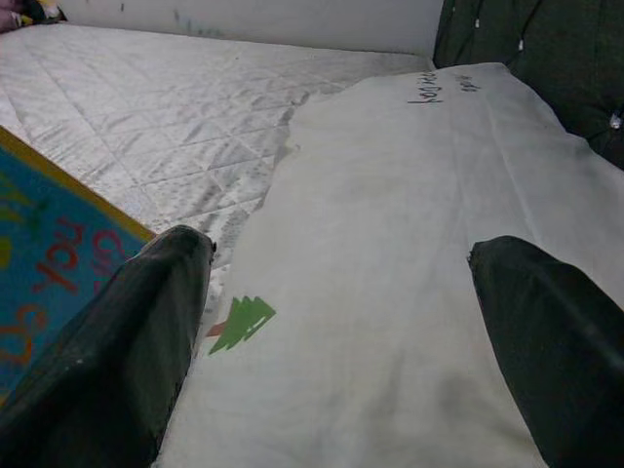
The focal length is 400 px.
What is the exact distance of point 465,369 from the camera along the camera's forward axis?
0.571 feet

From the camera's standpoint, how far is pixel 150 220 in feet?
1.65

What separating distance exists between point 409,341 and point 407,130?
0.21 m

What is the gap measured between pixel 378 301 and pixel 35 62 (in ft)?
3.89

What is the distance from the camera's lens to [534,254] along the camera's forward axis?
0.272 ft

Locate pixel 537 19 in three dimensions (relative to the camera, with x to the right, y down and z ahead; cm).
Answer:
(30.6, -28.3, 53.6)

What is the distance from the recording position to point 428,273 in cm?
21.4

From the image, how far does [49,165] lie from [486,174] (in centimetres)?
29.0

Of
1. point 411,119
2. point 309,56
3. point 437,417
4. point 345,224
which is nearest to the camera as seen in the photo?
point 437,417

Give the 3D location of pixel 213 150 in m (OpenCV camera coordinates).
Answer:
(-0.164, -0.133, 0.667)

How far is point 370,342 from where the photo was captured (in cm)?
19.6

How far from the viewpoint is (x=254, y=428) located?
0.20m

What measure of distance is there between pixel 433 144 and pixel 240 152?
419mm

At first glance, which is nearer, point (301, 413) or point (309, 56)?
point (301, 413)

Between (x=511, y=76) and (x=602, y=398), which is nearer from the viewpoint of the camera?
(x=602, y=398)

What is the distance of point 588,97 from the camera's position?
0.41 m

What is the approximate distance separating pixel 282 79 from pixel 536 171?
839mm

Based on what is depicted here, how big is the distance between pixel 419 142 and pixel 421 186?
0.07 m

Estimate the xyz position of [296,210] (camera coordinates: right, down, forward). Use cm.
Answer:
(-1.1, -1.5, 31.1)

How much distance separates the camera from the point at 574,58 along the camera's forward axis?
0.44 metres

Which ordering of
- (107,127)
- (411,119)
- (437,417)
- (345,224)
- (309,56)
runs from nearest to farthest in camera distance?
(437,417)
(345,224)
(411,119)
(107,127)
(309,56)

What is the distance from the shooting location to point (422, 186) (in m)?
0.27

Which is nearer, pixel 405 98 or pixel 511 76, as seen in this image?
pixel 405 98
